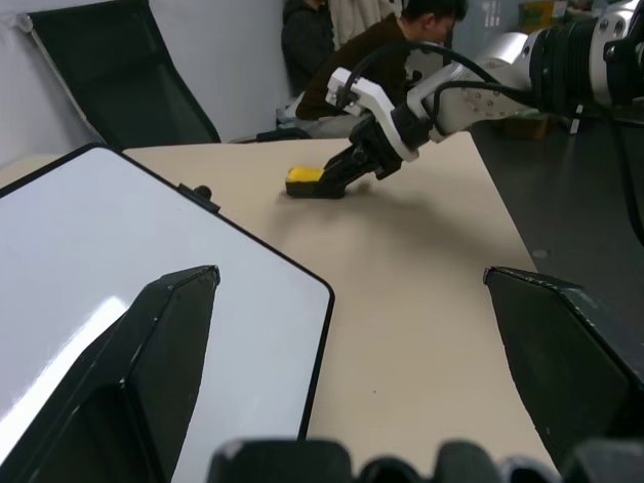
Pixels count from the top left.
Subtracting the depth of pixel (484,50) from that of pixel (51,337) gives -7 inches.
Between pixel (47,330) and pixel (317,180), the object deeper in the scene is pixel (317,180).
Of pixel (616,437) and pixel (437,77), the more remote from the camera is pixel (437,77).
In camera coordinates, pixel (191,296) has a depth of 3 inches.
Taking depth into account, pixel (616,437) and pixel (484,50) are 14 inches apart.
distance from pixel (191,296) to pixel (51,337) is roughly 5 inches
